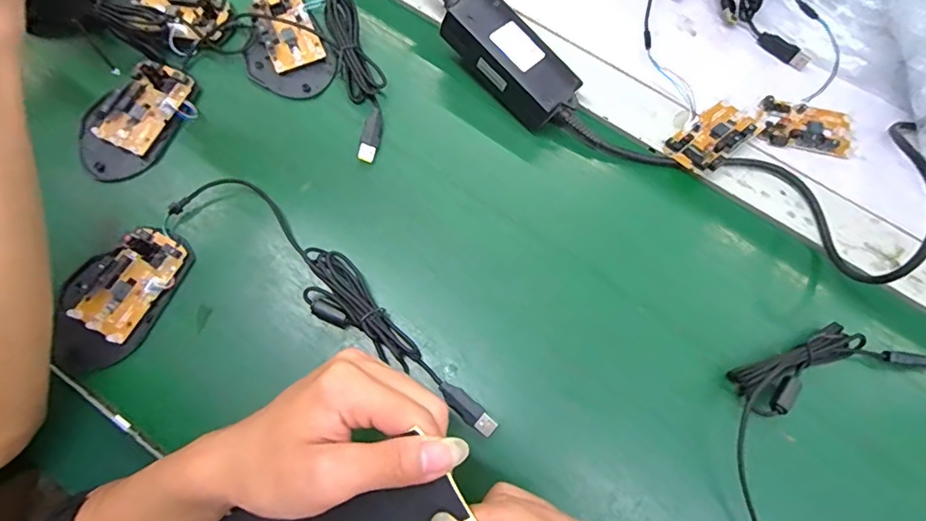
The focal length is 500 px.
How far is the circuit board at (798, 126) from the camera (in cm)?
41.9
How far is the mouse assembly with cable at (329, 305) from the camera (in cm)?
36.3
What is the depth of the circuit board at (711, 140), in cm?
40.7
